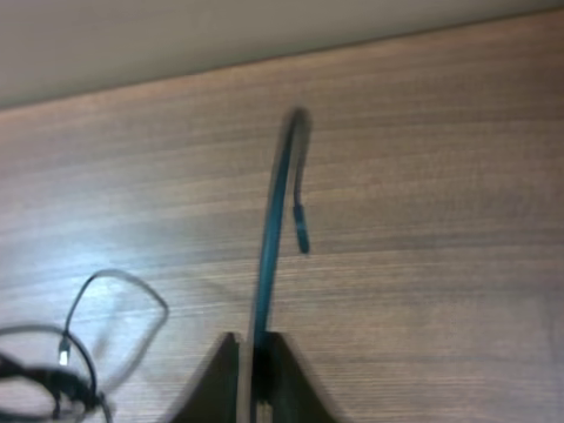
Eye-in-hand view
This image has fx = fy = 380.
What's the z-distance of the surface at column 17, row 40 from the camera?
about 15.2 in
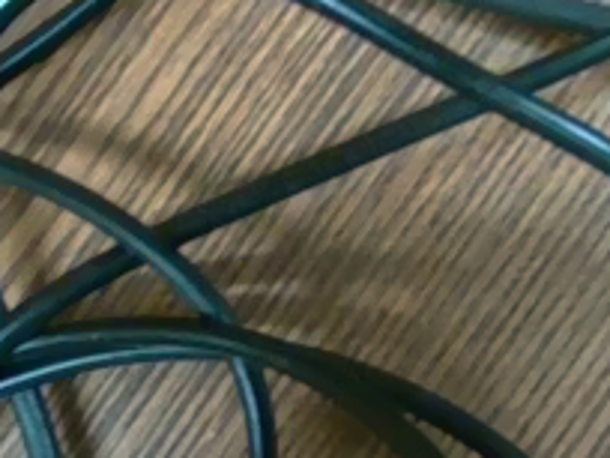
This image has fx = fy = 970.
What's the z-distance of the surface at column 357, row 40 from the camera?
about 5.2 in
